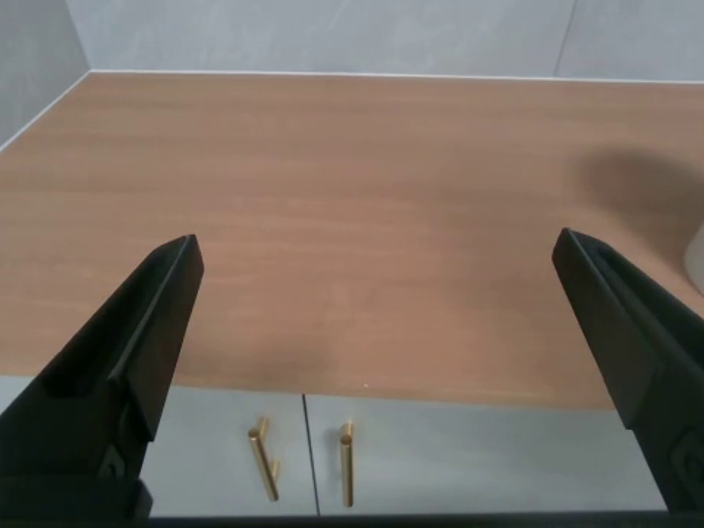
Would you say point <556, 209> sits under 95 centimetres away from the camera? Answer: yes
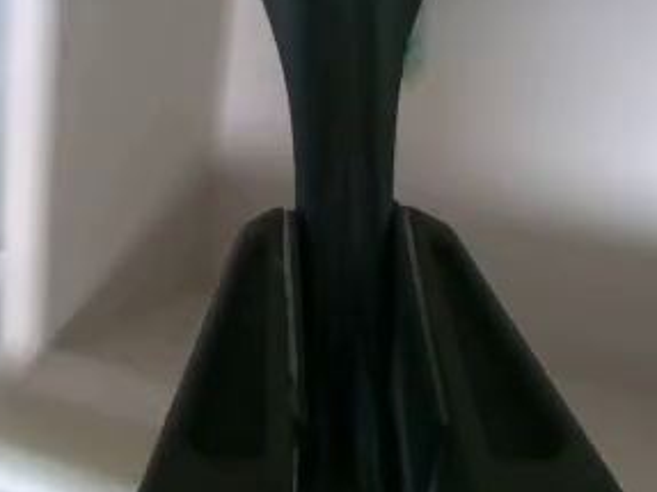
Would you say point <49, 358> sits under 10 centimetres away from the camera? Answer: no
